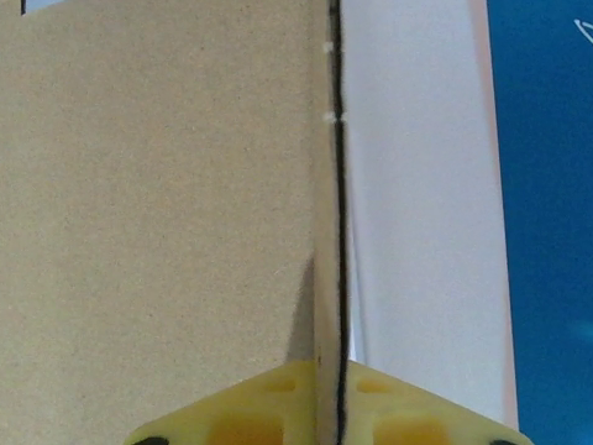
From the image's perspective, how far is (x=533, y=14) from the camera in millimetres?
338

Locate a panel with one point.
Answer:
[137,161]

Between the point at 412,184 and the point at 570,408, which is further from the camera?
the point at 412,184

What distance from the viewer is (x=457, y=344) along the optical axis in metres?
0.409

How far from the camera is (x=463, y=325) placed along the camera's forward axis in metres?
0.404

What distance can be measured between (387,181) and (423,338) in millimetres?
144

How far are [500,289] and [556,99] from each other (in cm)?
15.0

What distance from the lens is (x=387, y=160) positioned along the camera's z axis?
1.422ft

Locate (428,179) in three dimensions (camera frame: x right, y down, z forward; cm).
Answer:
(11.2, -3.6, 40.9)

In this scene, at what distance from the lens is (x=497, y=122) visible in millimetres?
365

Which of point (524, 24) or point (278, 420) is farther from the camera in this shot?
point (524, 24)

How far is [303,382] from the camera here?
8.1cm

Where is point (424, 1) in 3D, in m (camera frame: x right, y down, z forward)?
(0.106, -0.183, 0.391)

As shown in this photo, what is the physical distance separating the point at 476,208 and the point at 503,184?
1.13 inches

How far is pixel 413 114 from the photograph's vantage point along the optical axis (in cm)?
41.0

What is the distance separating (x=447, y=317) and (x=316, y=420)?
1.214ft

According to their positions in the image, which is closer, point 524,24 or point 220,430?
point 220,430

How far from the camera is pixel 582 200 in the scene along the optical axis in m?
0.332
